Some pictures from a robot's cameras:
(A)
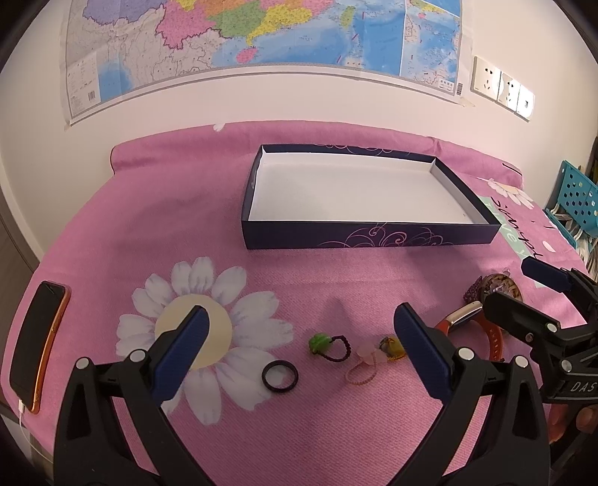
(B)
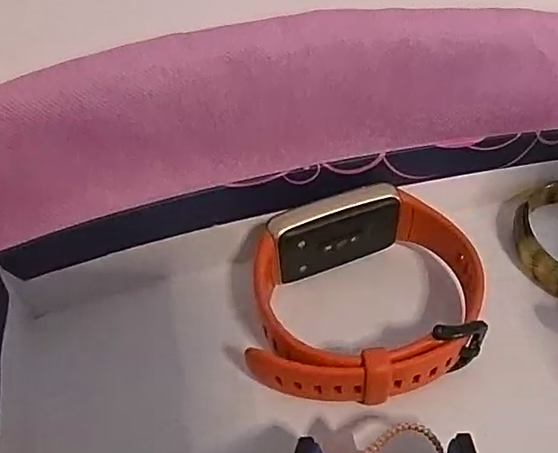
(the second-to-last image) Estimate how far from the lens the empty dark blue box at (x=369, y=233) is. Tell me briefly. Maybe 19.8 cm.
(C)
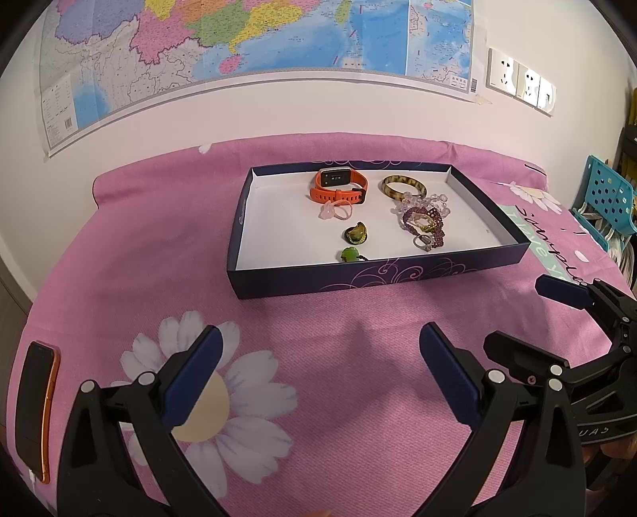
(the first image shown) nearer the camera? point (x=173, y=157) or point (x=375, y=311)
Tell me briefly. Point (x=375, y=311) is nearer.
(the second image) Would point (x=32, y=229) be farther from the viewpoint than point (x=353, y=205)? Yes
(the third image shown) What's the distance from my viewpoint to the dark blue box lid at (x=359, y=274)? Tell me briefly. Its depth is about 18.1 cm.
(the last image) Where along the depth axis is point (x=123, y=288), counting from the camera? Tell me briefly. Looks like 18.4 cm.
